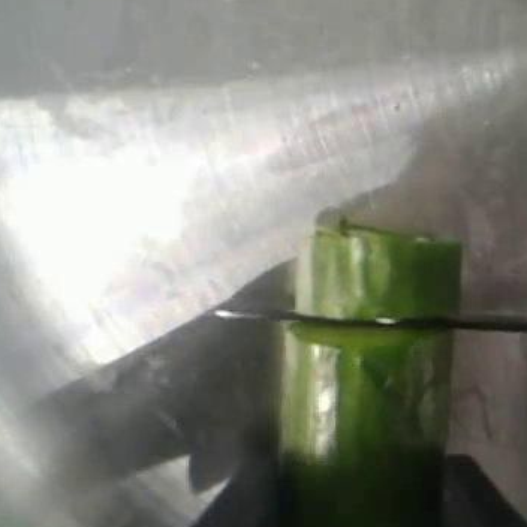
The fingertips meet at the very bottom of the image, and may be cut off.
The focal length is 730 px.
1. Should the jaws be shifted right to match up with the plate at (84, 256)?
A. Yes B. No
B
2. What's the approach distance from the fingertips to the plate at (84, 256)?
0.5 in
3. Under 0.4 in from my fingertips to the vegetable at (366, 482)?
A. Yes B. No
B
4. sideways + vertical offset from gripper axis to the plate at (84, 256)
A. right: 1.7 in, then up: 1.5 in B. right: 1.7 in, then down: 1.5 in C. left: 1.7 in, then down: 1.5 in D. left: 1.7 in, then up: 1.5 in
D
